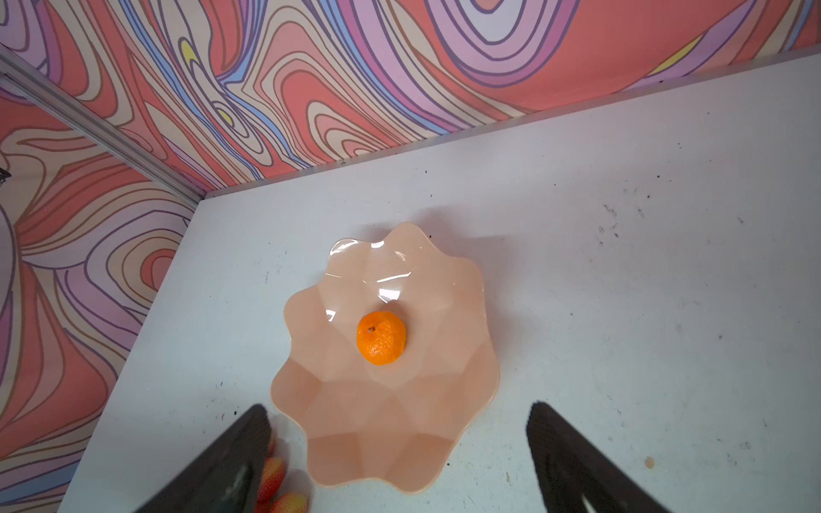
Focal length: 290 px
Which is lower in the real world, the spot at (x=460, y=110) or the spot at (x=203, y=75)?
The spot at (x=460, y=110).

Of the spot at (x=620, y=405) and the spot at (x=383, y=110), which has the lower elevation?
The spot at (x=620, y=405).

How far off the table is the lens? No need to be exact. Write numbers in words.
Thirty-three centimetres.

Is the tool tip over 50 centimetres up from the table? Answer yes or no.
No.

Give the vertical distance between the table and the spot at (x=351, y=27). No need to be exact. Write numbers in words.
Seventeen centimetres.

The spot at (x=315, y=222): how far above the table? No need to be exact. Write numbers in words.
Zero centimetres.

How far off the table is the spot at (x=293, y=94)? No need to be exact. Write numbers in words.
Twelve centimetres.

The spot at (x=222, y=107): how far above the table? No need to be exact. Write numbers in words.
Fourteen centimetres.

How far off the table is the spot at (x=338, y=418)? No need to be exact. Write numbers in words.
Three centimetres.

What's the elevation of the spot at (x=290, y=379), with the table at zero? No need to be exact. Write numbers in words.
Five centimetres.

